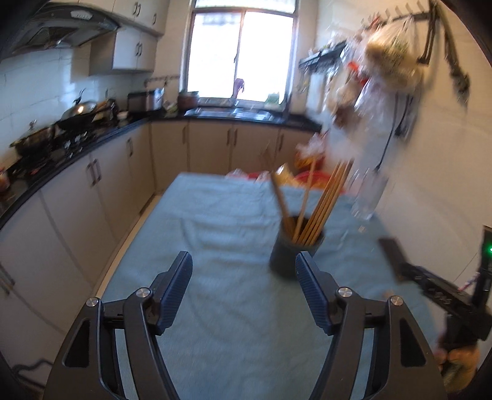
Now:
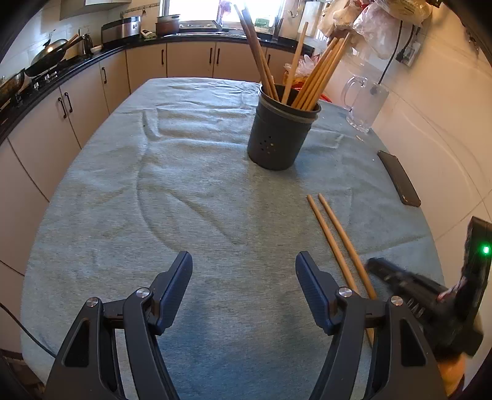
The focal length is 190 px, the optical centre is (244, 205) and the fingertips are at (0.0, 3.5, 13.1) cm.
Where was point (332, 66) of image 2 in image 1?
[336, 194]
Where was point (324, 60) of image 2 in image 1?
[328, 189]
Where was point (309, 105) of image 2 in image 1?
[315, 232]
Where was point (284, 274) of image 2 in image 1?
[295, 354]
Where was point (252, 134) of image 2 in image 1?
[273, 255]
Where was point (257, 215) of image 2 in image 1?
[277, 316]
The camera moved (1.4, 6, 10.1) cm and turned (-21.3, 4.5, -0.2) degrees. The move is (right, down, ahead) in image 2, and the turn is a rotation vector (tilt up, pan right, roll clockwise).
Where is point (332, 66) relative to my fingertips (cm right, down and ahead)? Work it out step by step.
Same point in image 1: (336, 194)
Lens distortion: too large to triangulate
Depth ≈ 18.1 cm
Right of the camera ≈ 11.7 cm
Down from the camera ≈ -18.5 cm
Offset = (right, down, depth) - fingertips = (11.7, -18.5, 18.1) - (0.0, 3.5, 13.1) = (11.7, -22.0, 5.0) cm
Between the fingers? no
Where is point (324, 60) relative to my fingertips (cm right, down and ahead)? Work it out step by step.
Same point in image 1: (328, 189)
Lens distortion: too large to triangulate
Depth ≈ 18.9 cm
Right of the camera ≈ 11.1 cm
Down from the camera ≈ -20.1 cm
Offset = (right, down, depth) - fingertips = (11.1, -20.1, 18.9) - (0.0, 3.5, 13.1) = (11.1, -23.6, 5.8) cm
Between the fingers? no
